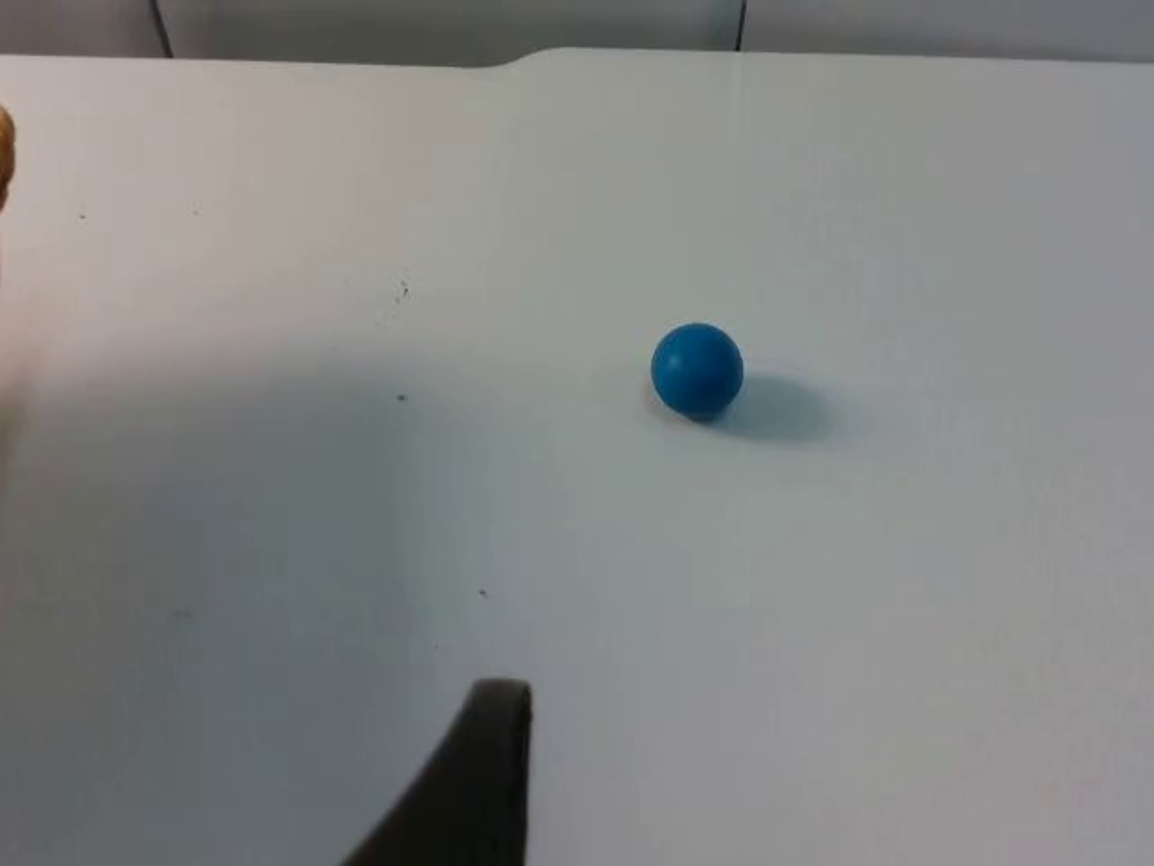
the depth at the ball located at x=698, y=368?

Roughly 48.1 cm

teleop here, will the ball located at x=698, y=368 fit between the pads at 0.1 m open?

Yes

